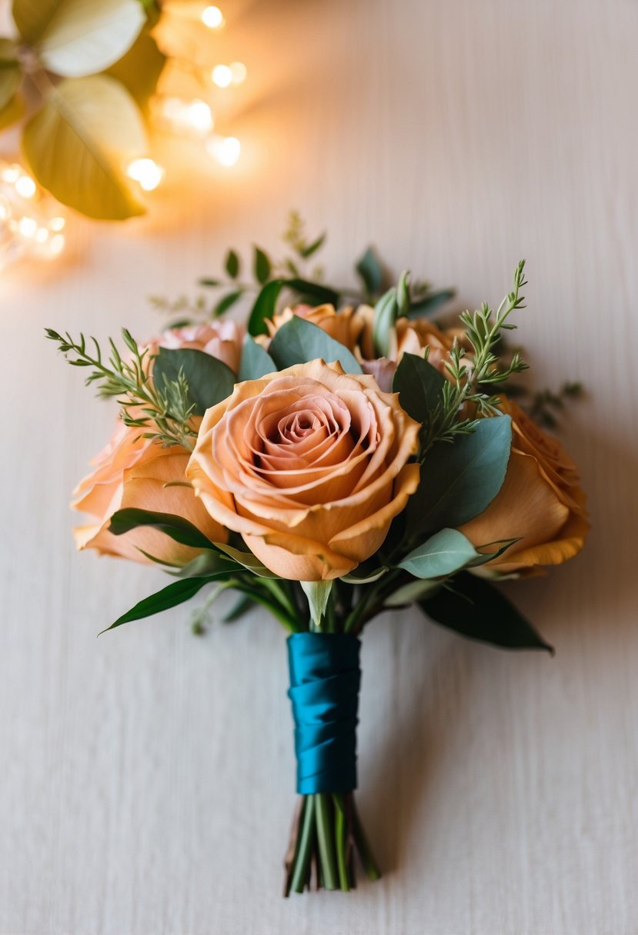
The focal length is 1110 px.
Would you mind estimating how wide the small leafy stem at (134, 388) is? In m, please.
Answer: 0.024 metres
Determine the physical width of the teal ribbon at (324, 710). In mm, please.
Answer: 25 millimetres
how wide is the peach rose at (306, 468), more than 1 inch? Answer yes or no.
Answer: yes
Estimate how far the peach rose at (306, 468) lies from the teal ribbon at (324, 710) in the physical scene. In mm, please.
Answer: 120 millimetres
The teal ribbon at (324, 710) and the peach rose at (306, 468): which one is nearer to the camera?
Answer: the peach rose
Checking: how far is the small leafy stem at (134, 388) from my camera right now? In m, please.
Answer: 0.382 metres
